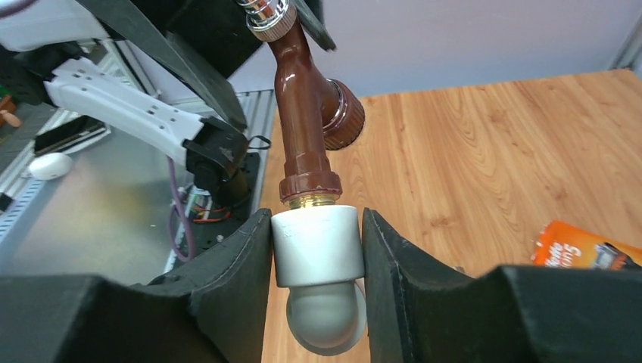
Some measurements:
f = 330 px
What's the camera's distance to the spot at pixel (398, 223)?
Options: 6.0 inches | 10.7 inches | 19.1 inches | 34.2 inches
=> 19.1 inches
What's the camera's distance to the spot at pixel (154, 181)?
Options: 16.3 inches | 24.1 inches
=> 24.1 inches
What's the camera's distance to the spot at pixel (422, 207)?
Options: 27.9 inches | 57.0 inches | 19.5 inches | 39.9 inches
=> 19.5 inches
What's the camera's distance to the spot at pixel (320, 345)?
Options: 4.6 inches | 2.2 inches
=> 4.6 inches
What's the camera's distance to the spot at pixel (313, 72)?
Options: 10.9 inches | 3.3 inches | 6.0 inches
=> 6.0 inches
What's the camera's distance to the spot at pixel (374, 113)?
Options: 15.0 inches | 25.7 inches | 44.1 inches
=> 25.7 inches
